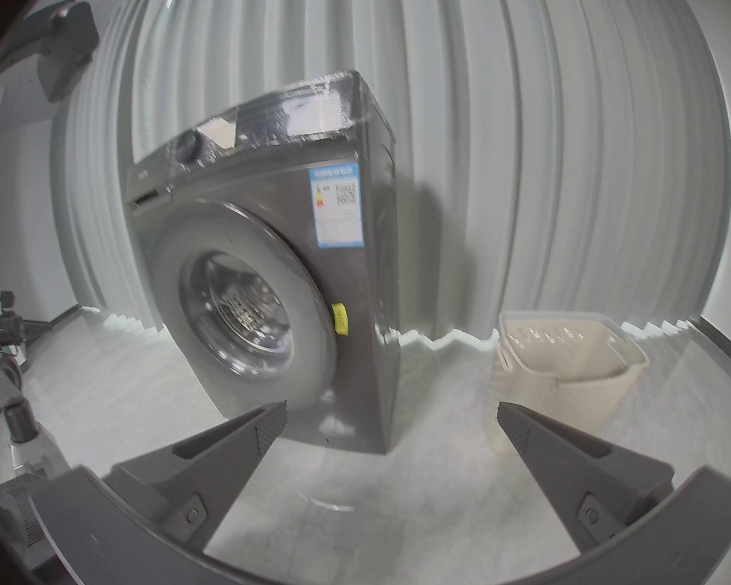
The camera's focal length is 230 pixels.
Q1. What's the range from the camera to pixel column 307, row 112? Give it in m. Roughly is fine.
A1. About 0.24 m.

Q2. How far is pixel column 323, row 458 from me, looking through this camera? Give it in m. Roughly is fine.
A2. It's 0.57 m away.

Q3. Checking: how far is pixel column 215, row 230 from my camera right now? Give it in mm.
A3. Somewhere near 353 mm.

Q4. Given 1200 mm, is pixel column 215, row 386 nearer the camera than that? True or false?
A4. true

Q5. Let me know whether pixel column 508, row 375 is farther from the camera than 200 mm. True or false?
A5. true

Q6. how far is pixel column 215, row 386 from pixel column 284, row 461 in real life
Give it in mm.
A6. Just about 301 mm.

